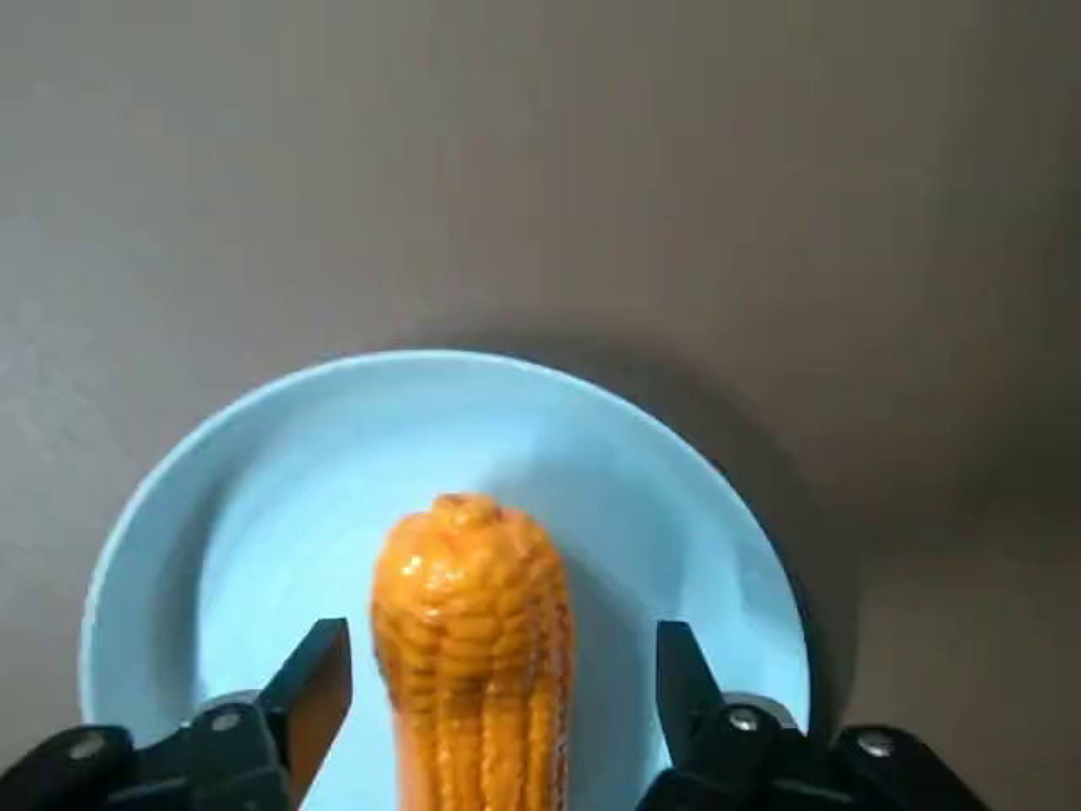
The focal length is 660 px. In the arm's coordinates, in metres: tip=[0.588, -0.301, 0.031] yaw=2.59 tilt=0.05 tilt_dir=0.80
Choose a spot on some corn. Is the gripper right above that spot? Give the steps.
Corn: at (472, 644)
Spot straight below the gripper: (506, 637)
Offset right in the image ≈ -0.006 m
Offset up in the image ≈ 0.009 m
Image right, in the arm's axes = (cos(yaw), sin(yaw)) = (cos(2.59), sin(2.59)) = (-0.852, 0.524)
Image up, in the arm's axes = (-sin(yaw), cos(yaw)) = (-0.524, -0.852)
Move = offset right × image right + offset up × image up = -0.006 × (-0.852, 0.524) + 0.009 × (-0.524, -0.852) = (0.000, -0.011) m
Target = tip + move = (0.588, -0.301) + (0.000, -0.011) = (0.588, -0.312) m
Length of the move = √(0.000² + (-0.011)²) = 0.011 m
Lined up (within 0.02 m)? 0.011 < 0.02, so yes
